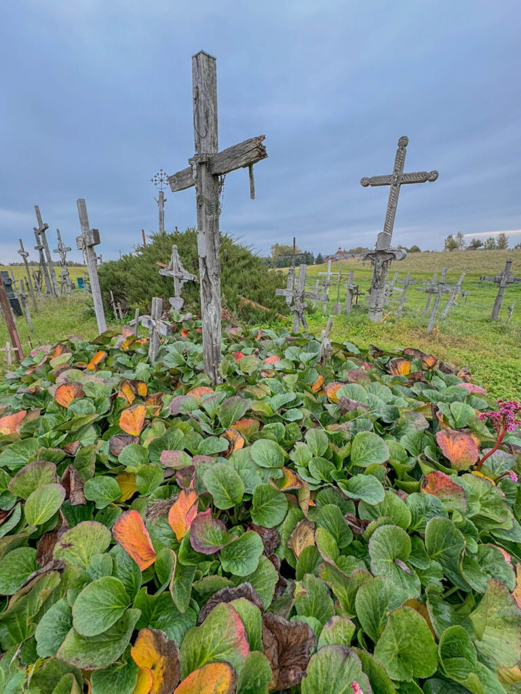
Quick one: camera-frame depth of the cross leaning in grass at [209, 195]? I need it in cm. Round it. approx. 179 centimeters
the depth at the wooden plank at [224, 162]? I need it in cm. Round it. approx. 169 centimeters
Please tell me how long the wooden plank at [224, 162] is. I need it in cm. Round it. approx. 47 centimeters
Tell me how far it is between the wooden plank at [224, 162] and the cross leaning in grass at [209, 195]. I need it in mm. approx. 172 millimeters
